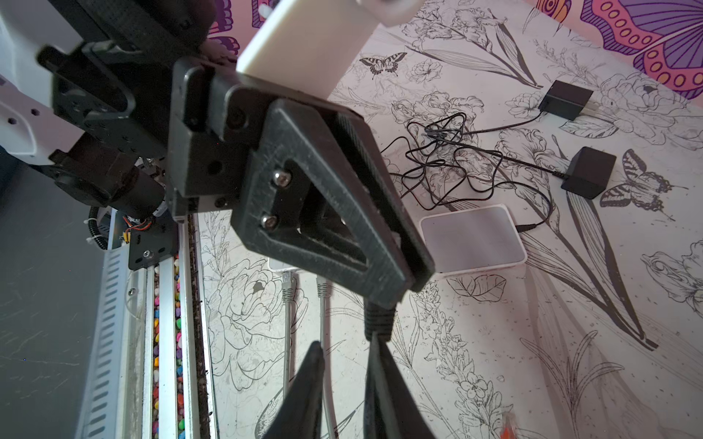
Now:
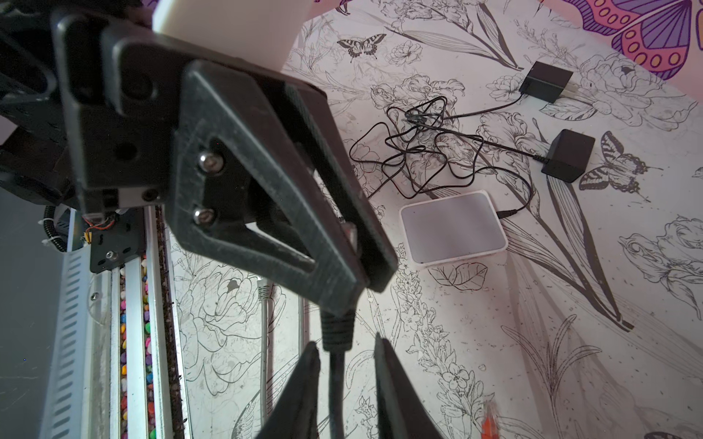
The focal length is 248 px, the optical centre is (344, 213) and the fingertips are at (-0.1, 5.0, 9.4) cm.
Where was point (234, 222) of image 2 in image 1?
[290, 228]
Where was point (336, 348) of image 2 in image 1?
[380, 339]
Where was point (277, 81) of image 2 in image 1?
[331, 111]
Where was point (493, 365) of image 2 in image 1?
[512, 376]
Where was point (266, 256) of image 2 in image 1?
[323, 257]
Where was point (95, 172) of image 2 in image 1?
[192, 183]
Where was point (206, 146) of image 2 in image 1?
[281, 166]
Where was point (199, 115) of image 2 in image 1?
[279, 141]
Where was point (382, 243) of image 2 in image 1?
[421, 250]
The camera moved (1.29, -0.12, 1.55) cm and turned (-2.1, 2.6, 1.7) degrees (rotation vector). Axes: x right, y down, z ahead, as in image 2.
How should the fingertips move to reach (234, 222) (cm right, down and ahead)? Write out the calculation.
Same point in image 1: (290, 228)
Lens distortion: small
Corrected for the turn = (290, 228) rotated by (2.1, -2.6, -1.7) degrees = (279, 221)
Parallax in x = 279 - 234 = 45 px
Pixels from centre = 279 - 344 = -65 px
Depth = (focal length × move right - pixels from centre × move ahead) / parallax = (248 × 1.29 - (-65) × 1.55) / 45 = (319.92 - (-100.75)) / 45 = 420.67 / 45 = 9.3 cm
Right of the camera = (x - centre x) × depth / focal length = (234 - 344) × 9.3 / 248 = -4.1 cm
Down from the camera = (y - centre y) × depth / focal length = (222 - 213) × 9.3 / 248 = 0.3 cm
From the fingertips = (right, down, depth) - fingertips = (-4.1, 0.3, 9.3) - (-0.1, 5.0, 9.4) = (-4.0, -4.7, -0.1) cm
Between the fingers? no
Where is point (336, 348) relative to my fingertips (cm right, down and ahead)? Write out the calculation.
Same point in image 1: (380, 339)
Lens distortion: small
Corrected for the turn = (380, 339) rotated by (2.1, -2.6, -1.7) degrees = (372, 326)
Parallax in x = 372 - 336 = 36 px
Pixels from centre = 372 - 344 = 28 px
Depth = (focal length × move right - pixels from centre × move ahead) / parallax = (248 × 1.29 - 28 × 1.55) / 36 = (319.92 - 43.4) / 36 = 276.52 / 36 = 7.7 cm
Right of the camera ≈ -0.3 cm
Down from the camera ≈ 3.9 cm
From the fingertips = (right, down, depth) - fingertips = (-0.3, 3.9, 7.7) - (-0.1, 5.0, 9.4) = (-0.2, -1.1, -1.7) cm
Between the fingers? maybe
